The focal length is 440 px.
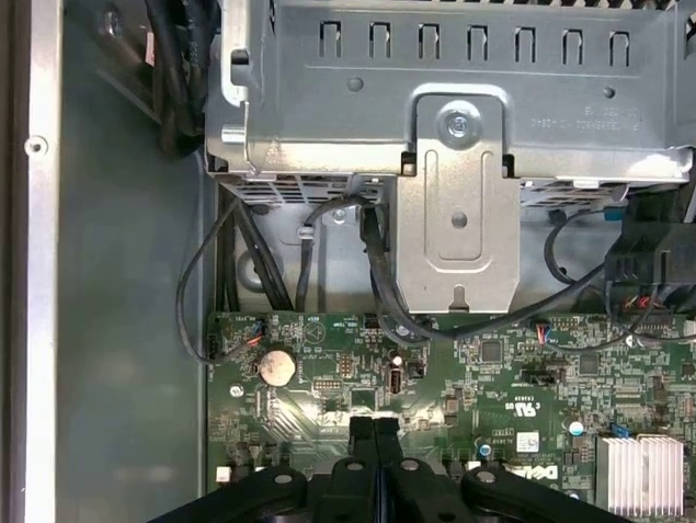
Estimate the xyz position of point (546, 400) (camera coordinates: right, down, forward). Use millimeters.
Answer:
(116, 81, 252)

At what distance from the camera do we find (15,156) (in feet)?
0.317

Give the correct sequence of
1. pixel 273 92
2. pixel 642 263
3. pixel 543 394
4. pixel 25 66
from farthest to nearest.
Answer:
pixel 543 394 → pixel 642 263 → pixel 273 92 → pixel 25 66

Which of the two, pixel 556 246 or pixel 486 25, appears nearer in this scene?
pixel 486 25

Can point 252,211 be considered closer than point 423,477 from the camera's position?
No

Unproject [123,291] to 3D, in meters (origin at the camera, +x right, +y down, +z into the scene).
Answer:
(-0.078, 0.010, 0.150)

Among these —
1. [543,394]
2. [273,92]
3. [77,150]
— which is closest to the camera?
[77,150]

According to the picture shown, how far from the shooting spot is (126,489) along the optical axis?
15.2cm

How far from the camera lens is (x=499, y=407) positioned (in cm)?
25.0

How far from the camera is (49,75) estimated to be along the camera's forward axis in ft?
0.315

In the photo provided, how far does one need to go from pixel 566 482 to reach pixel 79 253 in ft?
0.904

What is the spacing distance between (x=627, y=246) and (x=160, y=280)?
208 millimetres

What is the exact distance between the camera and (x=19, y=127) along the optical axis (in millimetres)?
96

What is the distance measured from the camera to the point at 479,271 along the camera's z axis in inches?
6.59

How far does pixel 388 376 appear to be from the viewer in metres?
0.246

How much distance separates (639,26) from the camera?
0.560ft

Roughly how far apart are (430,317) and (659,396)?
0.144m

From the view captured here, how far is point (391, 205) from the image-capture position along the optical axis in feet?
0.575

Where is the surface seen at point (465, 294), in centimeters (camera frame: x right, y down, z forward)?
(4.5, 1.3, 16.7)

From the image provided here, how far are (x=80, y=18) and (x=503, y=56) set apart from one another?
0.471 ft

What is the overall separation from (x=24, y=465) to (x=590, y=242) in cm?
28.7

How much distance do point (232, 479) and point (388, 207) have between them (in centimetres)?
16.9

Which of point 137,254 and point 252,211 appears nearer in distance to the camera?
point 137,254
